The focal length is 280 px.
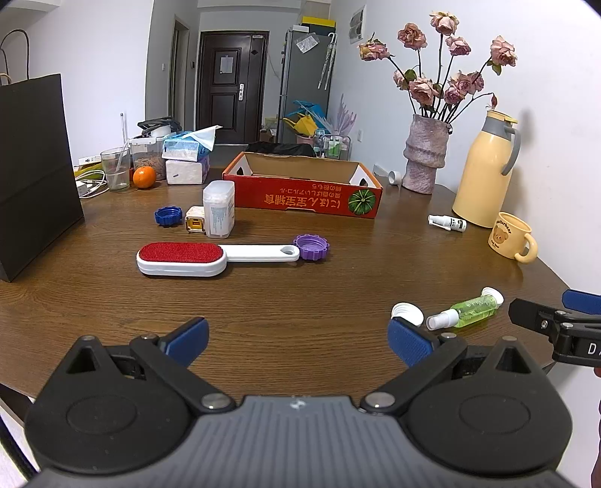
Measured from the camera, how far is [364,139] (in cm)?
196.7

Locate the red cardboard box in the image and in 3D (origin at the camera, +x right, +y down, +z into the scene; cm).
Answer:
(304, 197), at (1.2, -10.7, 56.7)

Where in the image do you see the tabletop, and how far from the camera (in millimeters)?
[301,293], 366 millimeters

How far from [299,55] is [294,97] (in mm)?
531

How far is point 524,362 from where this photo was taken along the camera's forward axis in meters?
0.066

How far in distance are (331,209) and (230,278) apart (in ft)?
0.947

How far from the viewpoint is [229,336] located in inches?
11.44

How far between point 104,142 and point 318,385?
127.40 inches

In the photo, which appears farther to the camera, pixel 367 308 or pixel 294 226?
pixel 294 226

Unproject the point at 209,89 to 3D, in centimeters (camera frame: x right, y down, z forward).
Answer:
(-154.8, -277.0, 410.0)

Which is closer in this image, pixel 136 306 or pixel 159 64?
pixel 136 306

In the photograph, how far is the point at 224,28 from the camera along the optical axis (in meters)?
3.507

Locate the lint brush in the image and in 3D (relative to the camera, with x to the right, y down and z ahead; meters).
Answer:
(184, 259), at (-0.153, 0.013, 0.357)

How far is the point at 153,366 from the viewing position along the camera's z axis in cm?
7.1

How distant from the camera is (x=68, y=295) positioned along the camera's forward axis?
0.295 meters

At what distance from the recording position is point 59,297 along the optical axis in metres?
0.287

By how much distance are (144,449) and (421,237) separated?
589mm

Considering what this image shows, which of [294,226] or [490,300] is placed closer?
[490,300]

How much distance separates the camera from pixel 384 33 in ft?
4.772

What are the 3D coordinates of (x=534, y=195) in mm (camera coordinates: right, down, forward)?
(693, -161, 599)
